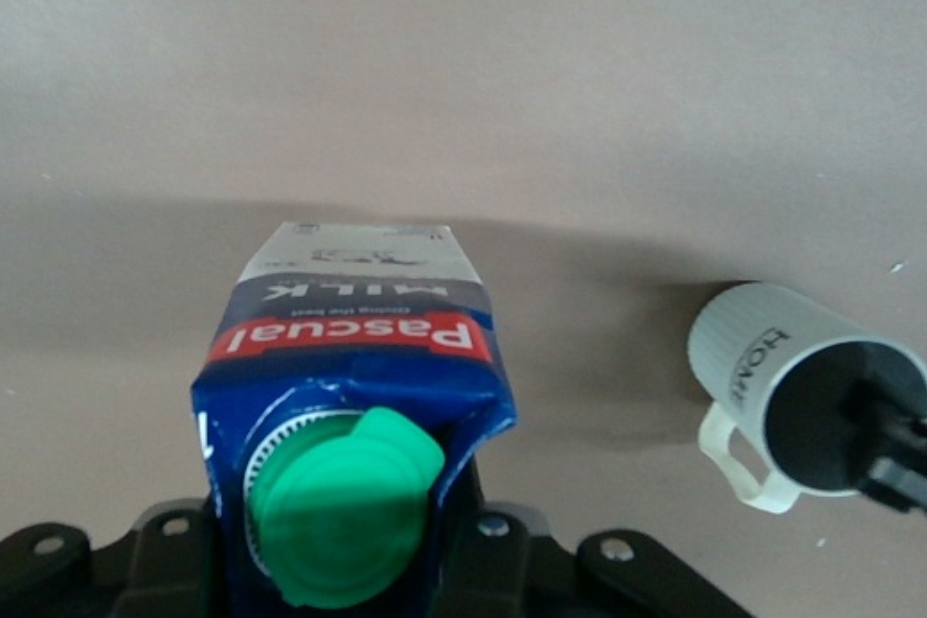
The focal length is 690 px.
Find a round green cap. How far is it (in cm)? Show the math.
Position in the image: (340, 497)
Edge pixels: (332, 421), (373, 595)
Apparent span = sqrt((373 - 332)**2 + (595 - 421)**2) = 179 px
True span ~ 3.1 cm
Depth = focal length * true span / apparent span = 690 * 3.1 / 179 = 11.9 cm
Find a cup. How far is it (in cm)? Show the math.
Position in the image: (788, 367)
Edge pixels: (711, 301), (848, 449)
Apparent span = sqrt((848 - 711)**2 + (449 - 301)**2) = 202 px
True span ~ 10.0 cm
Depth = focal length * true span / apparent span = 690 * 10.0 / 202 = 34.2 cm
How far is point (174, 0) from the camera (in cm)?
36.5
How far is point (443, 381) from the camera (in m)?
0.127
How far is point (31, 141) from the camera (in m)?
0.377
